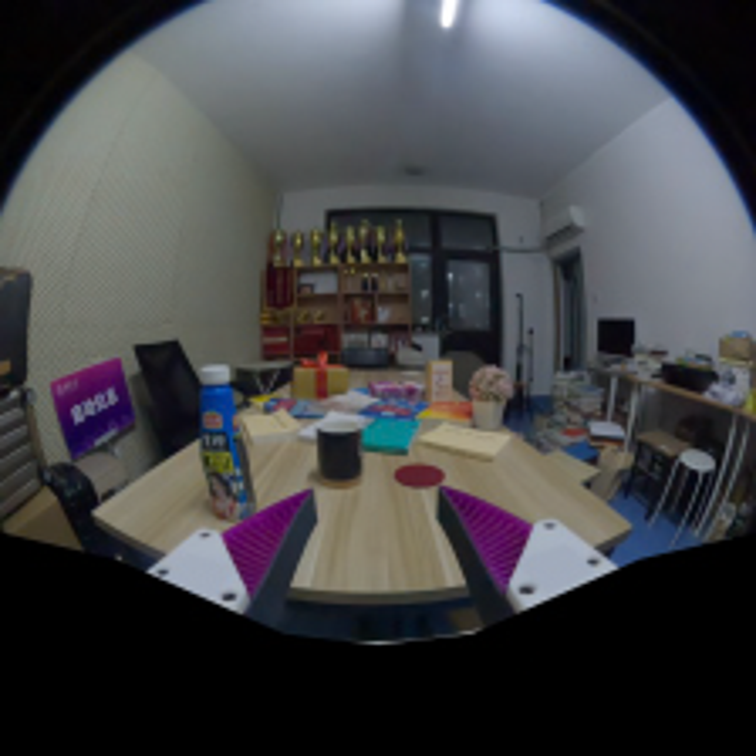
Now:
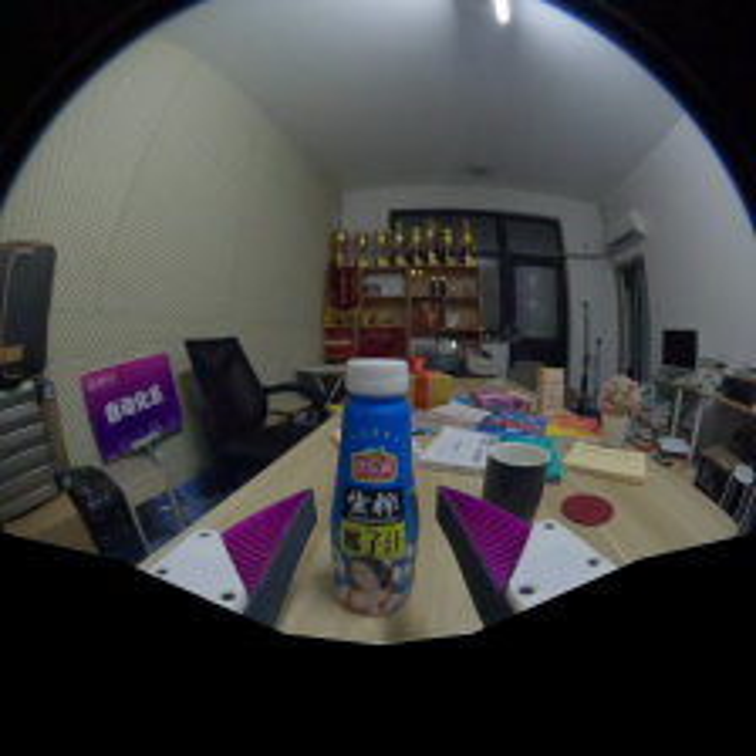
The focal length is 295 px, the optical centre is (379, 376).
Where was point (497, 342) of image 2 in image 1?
[428, 335]
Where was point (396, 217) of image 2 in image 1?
[332, 217]
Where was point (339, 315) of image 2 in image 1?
[275, 313]
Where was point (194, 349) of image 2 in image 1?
[142, 353]
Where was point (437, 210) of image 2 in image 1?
[373, 209]
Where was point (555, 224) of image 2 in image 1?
[491, 220]
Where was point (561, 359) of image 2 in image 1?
[494, 349]
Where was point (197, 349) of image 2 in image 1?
[145, 353]
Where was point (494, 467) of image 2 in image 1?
[320, 437]
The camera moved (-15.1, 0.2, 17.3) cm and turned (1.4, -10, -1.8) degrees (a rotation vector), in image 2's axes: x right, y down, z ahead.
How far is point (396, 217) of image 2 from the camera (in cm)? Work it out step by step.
Match in image 1: (332, 217)
Lens distortion: too large to triangulate
Depth by eye ≈ 330.3 cm
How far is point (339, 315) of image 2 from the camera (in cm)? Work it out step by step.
Match in image 1: (275, 313)
Lens distortion: small
Corrected for the turn = (275, 313) rotated by (-1.4, 10, 1.8) degrees = (332, 321)
Shift in x = 332 - 339 = -7 px, too small to triangulate
Depth by eye ≈ 326.2 cm
